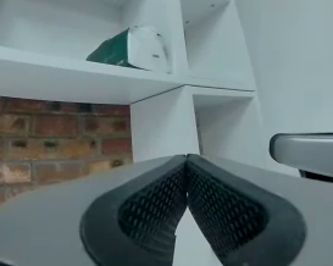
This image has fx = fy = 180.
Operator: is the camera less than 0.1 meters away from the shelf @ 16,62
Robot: No.
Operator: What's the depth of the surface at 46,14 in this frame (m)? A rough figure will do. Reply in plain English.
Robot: 0.36 meters from the camera.
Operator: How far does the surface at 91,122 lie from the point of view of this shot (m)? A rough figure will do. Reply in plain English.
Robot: 0.52 meters, roughly.
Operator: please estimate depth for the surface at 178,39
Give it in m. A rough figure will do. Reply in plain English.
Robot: About 0.32 meters from the camera.
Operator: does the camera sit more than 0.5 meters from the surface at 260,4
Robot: Yes.
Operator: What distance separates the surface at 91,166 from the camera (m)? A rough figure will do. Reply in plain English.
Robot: Roughly 0.52 meters.
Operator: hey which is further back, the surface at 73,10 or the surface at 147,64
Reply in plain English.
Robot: I'd go with the surface at 73,10.
